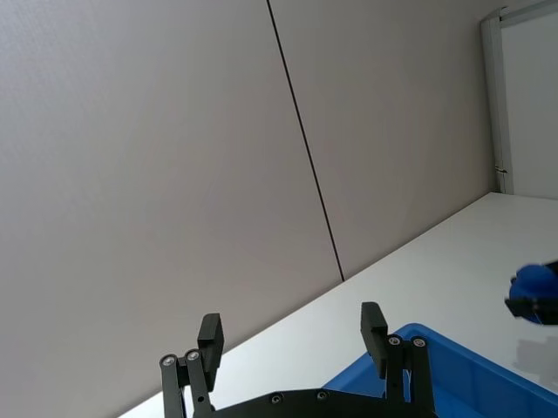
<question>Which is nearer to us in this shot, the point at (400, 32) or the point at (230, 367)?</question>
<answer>the point at (230, 367)</answer>
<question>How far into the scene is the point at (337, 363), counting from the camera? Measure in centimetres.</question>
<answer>approximately 43.1 centimetres</answer>
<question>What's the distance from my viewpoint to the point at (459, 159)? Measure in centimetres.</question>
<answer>approximately 70.4 centimetres</answer>
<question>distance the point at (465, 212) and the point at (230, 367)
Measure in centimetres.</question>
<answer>approximately 55.2 centimetres</answer>
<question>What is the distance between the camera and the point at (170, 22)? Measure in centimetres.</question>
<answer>approximately 42.8 centimetres</answer>
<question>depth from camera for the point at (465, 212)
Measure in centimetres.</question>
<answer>approximately 71.0 centimetres</answer>
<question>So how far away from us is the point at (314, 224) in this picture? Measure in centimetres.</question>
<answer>approximately 57.1 centimetres</answer>
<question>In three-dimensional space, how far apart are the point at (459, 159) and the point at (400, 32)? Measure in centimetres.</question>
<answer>approximately 28.5 centimetres</answer>
